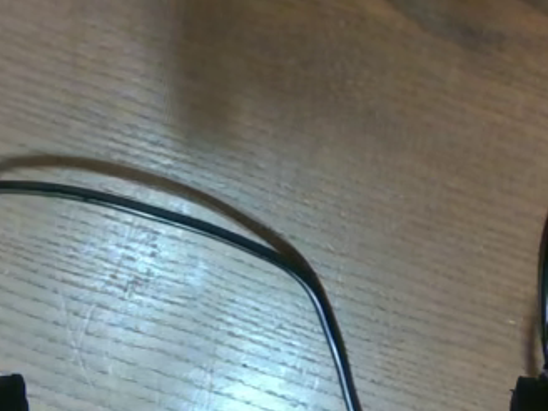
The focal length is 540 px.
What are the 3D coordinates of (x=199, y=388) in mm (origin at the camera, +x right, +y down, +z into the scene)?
(-28, 68, 201)

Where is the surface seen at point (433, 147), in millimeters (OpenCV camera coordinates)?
(52, -19, 177)

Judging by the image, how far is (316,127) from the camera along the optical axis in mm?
176

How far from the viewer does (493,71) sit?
171 millimetres

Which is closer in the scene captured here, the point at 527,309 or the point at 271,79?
the point at 271,79

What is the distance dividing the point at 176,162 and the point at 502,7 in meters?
0.11

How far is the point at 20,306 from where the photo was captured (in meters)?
0.19

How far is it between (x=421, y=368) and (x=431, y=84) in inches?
4.02

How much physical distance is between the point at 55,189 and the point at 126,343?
0.199 feet

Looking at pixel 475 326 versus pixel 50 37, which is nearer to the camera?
pixel 50 37

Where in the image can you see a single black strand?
(142,211)

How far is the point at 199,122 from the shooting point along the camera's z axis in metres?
0.17

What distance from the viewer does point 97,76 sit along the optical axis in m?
0.17

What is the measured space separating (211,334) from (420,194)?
8.8cm

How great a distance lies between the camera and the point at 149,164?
0.18m

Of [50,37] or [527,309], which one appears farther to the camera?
[527,309]

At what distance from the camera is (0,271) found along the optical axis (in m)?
0.19

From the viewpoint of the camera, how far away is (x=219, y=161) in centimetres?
17.9
